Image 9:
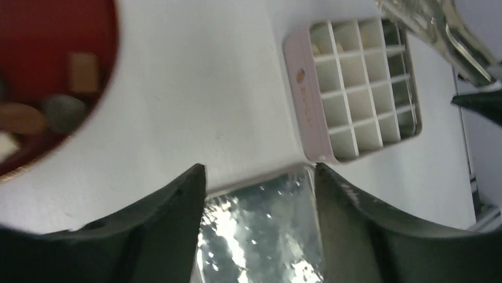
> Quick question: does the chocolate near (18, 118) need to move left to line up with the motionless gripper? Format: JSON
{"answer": false}
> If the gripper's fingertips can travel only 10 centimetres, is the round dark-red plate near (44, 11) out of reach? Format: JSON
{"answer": true}
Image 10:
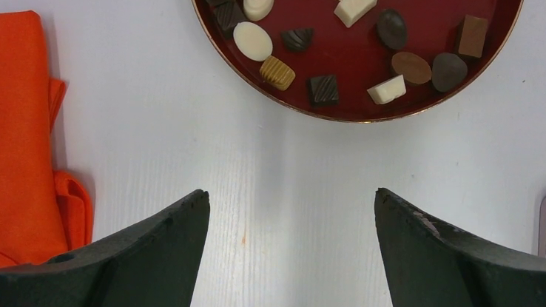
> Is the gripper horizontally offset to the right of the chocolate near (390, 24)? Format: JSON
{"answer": false}
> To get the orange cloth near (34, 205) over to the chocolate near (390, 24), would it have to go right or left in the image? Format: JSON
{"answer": "right"}
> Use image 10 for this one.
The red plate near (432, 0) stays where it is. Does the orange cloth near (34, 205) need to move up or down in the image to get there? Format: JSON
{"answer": "up"}
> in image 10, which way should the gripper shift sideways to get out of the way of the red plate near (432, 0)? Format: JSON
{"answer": "left"}
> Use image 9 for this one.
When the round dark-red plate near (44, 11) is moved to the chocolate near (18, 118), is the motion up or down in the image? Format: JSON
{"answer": "down"}
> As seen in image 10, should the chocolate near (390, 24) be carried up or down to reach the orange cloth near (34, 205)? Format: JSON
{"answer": "down"}
